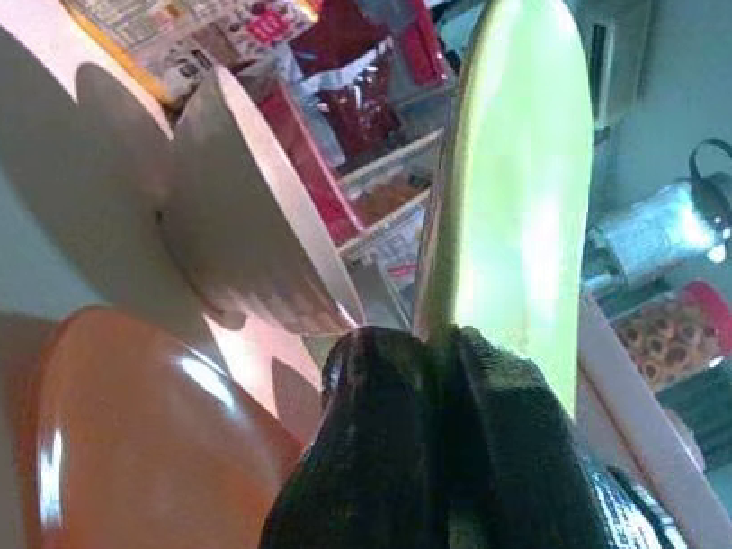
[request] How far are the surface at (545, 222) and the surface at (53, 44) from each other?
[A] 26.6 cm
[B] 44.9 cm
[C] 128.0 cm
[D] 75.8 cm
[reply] [A]
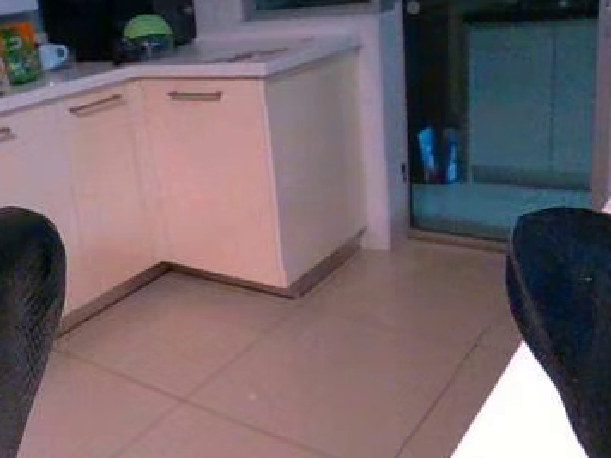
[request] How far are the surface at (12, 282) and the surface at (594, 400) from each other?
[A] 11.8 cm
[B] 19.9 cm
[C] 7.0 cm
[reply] [C]
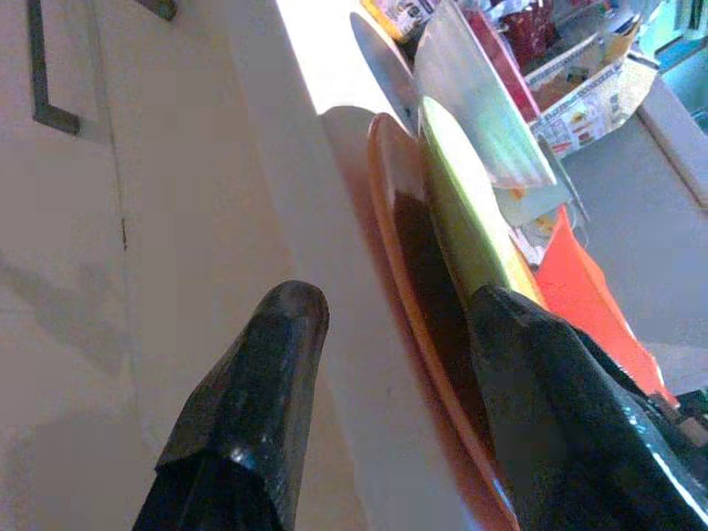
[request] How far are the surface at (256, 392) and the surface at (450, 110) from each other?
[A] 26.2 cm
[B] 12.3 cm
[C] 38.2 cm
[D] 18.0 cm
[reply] [A]
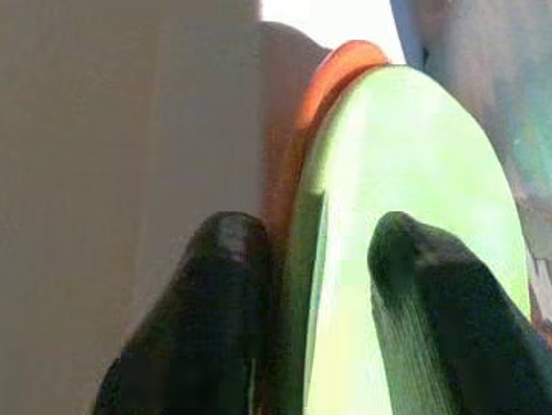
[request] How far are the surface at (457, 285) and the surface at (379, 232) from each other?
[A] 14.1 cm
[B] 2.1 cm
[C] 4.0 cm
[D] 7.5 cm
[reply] [B]
